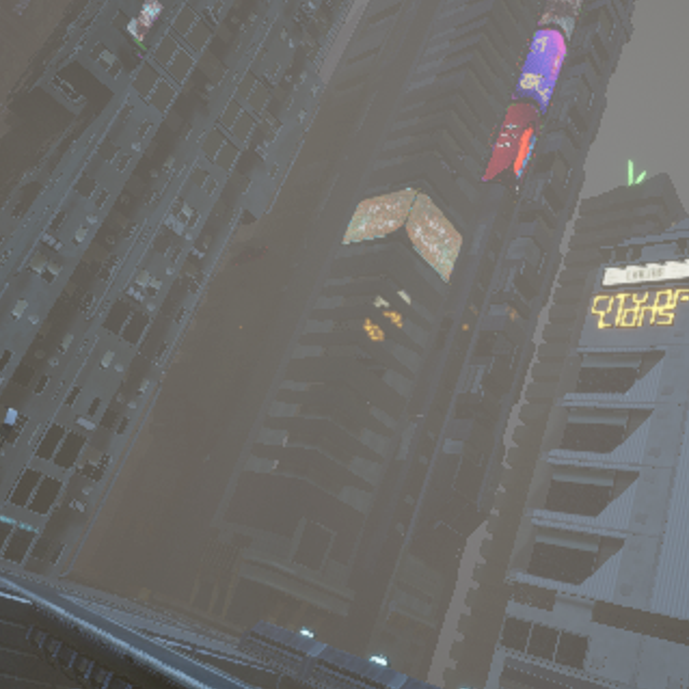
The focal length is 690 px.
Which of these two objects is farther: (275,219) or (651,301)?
(275,219)

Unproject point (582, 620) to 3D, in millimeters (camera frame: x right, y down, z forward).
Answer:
(19284, 22396, 53191)

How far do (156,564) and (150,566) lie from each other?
87cm

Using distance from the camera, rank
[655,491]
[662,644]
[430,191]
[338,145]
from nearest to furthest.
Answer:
[662,644] → [655,491] → [430,191] → [338,145]

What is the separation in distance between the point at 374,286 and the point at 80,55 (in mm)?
30352

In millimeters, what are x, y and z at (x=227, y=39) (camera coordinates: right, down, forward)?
(-8726, -23363, 55850)

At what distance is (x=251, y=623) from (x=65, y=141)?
38.5 metres

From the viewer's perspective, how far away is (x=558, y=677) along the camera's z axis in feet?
171

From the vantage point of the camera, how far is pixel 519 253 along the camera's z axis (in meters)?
73.6

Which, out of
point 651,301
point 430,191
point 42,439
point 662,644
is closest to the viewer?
point 42,439

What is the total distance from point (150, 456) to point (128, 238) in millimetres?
28811

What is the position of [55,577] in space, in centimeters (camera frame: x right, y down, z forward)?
(-1820, 1496, 4489)

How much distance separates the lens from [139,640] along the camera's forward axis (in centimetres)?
2687

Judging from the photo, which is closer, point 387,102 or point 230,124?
point 230,124

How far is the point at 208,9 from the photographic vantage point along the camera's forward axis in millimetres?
52341

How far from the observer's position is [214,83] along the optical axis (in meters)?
54.9

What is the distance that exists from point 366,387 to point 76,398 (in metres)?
26.7

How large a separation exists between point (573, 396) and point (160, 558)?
133 feet

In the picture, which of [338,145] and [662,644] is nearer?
[662,644]

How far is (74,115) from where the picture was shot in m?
53.5

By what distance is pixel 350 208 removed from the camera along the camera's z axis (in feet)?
249

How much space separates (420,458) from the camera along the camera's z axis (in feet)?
213

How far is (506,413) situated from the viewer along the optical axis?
68408mm
